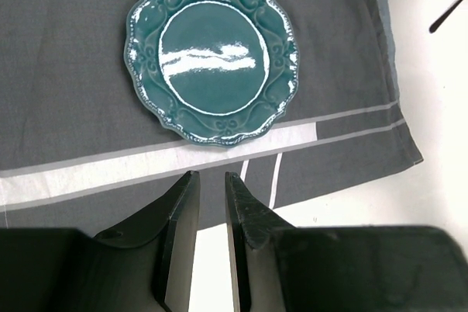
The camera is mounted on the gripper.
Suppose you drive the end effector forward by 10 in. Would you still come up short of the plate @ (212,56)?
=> No.
